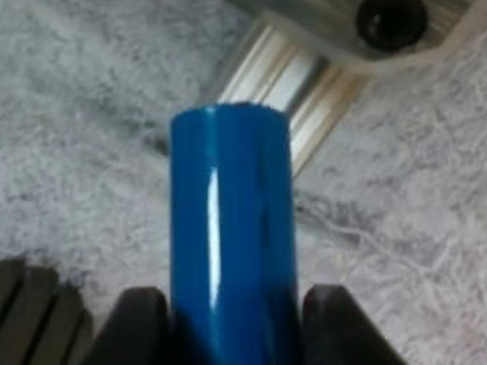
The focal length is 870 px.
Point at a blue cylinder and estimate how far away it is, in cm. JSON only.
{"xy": [233, 245], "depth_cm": 9.9}
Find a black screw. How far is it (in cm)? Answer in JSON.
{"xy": [394, 13], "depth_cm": 13.2}
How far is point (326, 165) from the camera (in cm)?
21.2
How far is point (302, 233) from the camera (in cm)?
22.2
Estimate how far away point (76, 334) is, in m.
0.235
